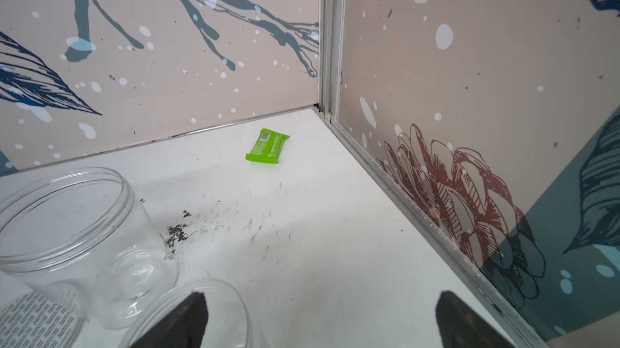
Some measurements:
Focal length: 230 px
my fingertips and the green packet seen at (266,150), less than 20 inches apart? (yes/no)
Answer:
Yes.
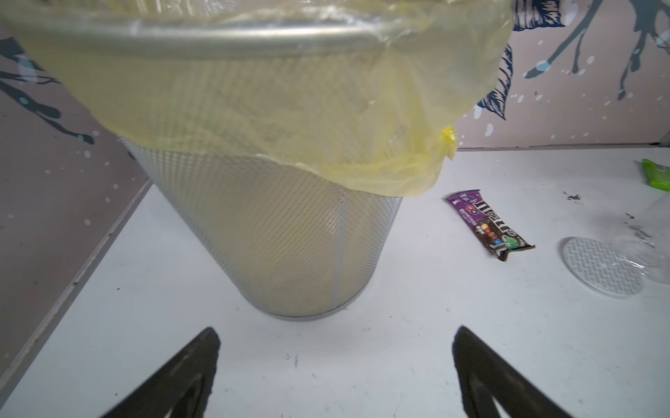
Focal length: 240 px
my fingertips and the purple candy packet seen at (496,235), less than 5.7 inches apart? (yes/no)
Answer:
No.
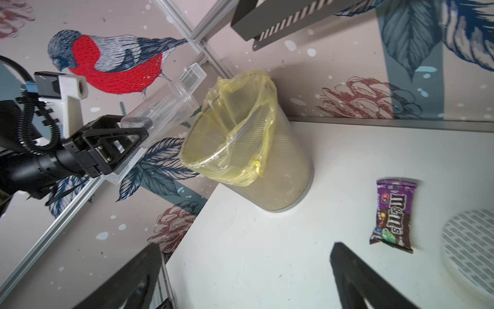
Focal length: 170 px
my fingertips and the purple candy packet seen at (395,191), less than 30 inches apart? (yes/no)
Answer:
Yes.
